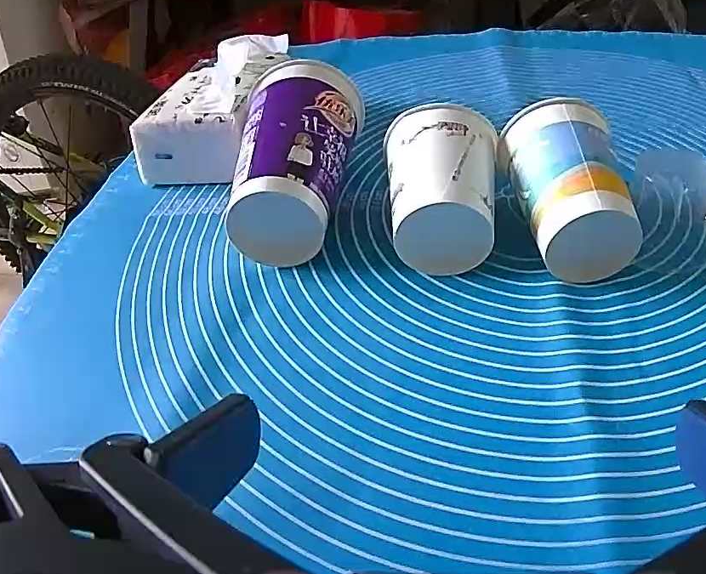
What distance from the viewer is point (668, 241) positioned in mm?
289

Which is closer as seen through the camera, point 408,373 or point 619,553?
point 619,553

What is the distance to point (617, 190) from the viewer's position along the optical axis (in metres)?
0.263

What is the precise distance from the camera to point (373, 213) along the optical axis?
35.9cm

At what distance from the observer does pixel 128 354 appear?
0.976ft

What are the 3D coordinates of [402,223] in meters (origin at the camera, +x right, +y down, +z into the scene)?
(0.022, -0.029, 0.286)

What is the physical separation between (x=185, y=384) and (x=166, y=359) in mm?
22

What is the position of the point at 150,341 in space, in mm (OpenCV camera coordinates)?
(-100, 27, 301)

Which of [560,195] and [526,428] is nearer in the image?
[526,428]

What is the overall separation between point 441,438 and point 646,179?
0.159m

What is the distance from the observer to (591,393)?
0.769 feet

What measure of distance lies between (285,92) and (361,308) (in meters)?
0.137

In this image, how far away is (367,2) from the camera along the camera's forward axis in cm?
108.1

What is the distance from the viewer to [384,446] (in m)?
0.234

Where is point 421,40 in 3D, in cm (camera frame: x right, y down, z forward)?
(6.1, -24.0, 58.4)

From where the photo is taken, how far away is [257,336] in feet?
0.961

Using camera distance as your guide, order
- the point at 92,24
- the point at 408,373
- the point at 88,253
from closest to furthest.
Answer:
the point at 408,373 < the point at 88,253 < the point at 92,24

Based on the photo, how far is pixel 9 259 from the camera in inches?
35.27

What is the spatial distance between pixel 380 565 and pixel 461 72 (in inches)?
16.47

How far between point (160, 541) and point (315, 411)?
179 millimetres

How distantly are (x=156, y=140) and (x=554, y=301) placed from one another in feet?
0.891

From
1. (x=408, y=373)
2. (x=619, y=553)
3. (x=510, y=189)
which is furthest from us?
(x=510, y=189)

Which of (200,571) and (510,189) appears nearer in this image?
(200,571)
